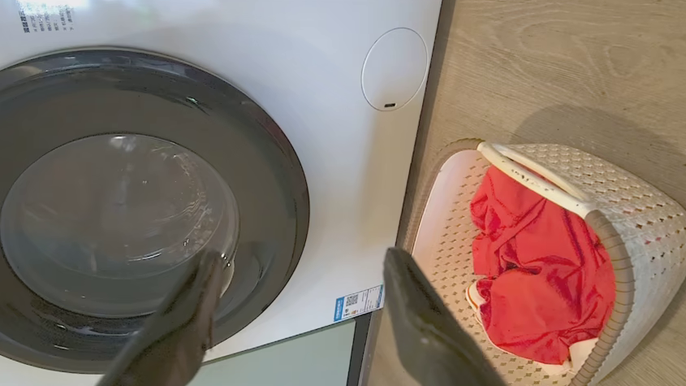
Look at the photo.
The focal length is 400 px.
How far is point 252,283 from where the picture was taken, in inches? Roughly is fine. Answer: 24in
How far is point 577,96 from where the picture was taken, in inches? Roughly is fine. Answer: 18in
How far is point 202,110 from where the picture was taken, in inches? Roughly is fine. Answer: 18in
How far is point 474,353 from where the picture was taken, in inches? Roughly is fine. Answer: 3in
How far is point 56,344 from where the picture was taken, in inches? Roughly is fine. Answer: 20in
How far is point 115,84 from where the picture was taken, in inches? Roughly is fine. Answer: 15in
